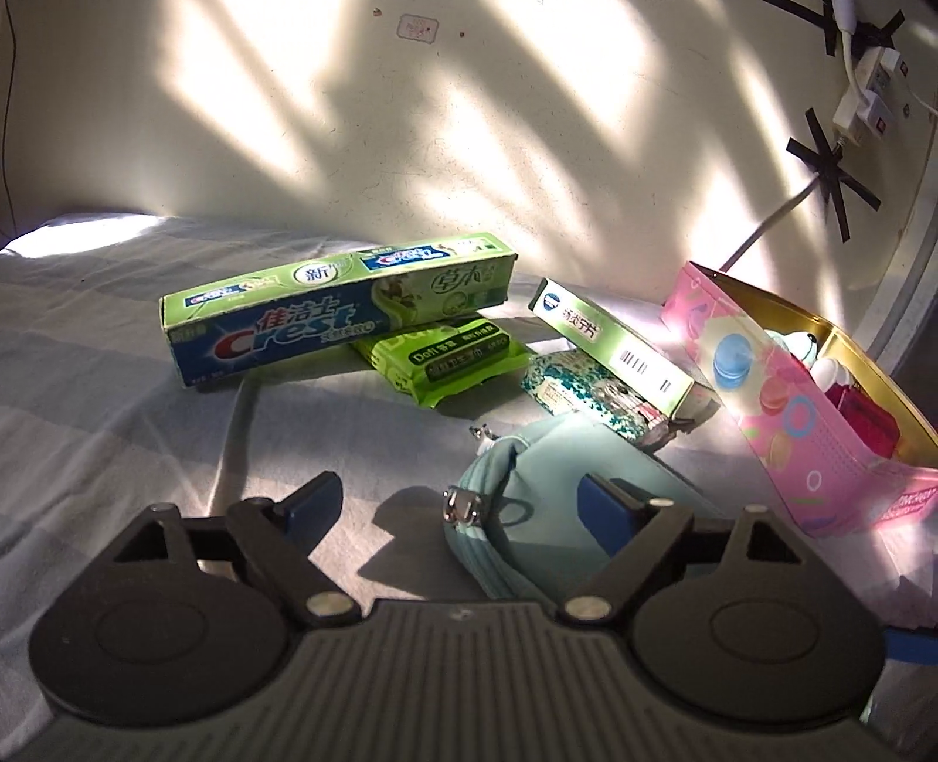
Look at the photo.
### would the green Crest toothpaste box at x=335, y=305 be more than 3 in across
No

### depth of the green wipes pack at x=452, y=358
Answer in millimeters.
235 mm

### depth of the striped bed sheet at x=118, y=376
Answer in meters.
0.188 m

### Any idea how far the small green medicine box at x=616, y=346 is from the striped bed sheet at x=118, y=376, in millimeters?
288 mm

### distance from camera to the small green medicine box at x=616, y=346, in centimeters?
24.9 cm

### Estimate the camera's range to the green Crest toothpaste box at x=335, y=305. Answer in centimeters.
21.2 cm

